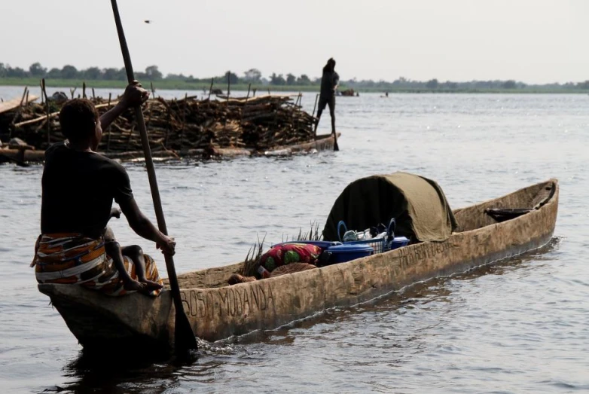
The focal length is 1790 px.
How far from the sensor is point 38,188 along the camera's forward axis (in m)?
39.1

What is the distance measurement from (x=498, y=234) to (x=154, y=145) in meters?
27.9

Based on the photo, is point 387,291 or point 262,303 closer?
point 262,303

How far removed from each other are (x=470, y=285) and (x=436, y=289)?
86 centimetres

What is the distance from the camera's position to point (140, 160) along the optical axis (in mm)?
48875

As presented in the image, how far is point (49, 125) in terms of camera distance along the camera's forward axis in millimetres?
45187

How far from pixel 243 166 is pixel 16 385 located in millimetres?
36660

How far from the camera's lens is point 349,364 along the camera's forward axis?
14.5 metres

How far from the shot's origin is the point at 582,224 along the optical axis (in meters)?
31.2

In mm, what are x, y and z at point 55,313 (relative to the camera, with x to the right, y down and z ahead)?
(-2349, 1139, 17578)

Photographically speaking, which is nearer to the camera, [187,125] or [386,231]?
[386,231]

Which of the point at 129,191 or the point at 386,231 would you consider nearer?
the point at 129,191

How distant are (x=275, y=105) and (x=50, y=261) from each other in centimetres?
4557

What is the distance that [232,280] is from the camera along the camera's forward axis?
16625 millimetres

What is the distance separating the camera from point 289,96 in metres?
57.7

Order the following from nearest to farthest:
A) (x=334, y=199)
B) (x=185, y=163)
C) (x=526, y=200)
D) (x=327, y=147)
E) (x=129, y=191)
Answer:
1. (x=129, y=191)
2. (x=526, y=200)
3. (x=334, y=199)
4. (x=185, y=163)
5. (x=327, y=147)

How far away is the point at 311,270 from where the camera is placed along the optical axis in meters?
16.3

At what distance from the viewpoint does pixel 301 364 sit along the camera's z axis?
1431 cm

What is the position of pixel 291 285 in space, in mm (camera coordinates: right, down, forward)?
(-30, 786, 15836)

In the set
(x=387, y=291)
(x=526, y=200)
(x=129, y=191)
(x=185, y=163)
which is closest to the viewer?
(x=129, y=191)

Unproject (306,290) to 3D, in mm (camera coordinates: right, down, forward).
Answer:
(113, 850, 16297)

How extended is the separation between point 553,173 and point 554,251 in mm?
26197

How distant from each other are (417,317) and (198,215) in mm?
15131
